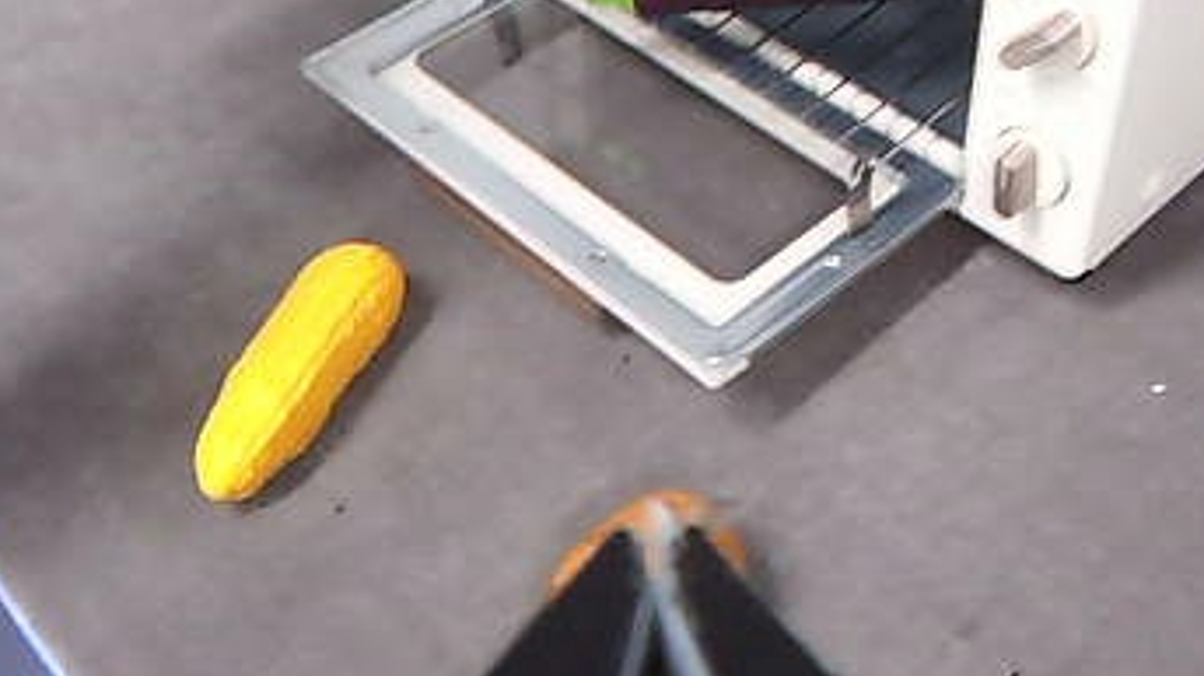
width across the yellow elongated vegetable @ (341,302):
44 mm
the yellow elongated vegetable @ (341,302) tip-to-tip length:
131 mm
